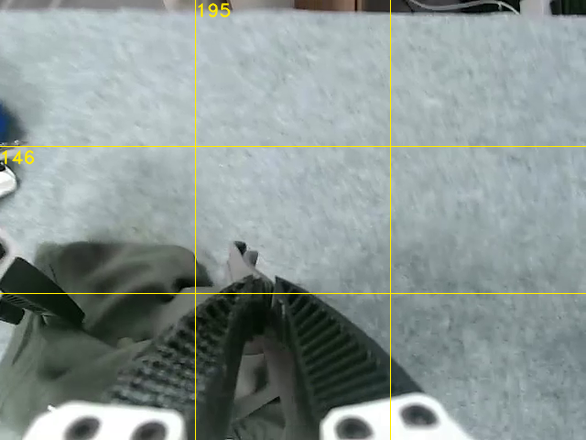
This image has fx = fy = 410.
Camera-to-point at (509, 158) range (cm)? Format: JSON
{"estimate_cm": 32}

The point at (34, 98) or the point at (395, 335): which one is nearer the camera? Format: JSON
{"estimate": "point at (395, 335)"}

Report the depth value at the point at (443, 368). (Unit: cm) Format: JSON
{"estimate_cm": 28}

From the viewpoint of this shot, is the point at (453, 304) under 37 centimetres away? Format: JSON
{"estimate": true}

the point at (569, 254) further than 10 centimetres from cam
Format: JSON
{"estimate": true}

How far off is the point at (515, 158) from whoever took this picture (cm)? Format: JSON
{"estimate_cm": 32}

